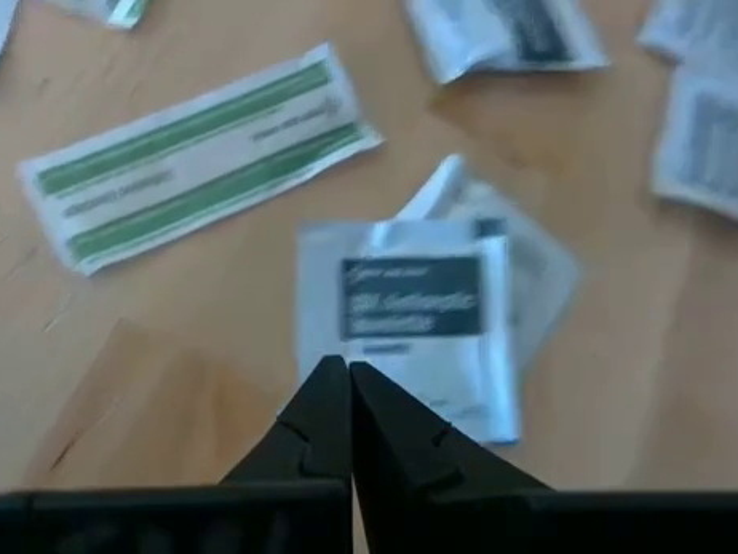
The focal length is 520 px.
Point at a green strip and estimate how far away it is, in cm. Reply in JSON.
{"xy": [310, 79], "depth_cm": 14.7}
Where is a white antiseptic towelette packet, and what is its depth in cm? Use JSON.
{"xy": [734, 158], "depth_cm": 16.1}
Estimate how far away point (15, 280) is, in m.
0.123
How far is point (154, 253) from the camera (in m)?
0.129
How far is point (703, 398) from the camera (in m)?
0.140
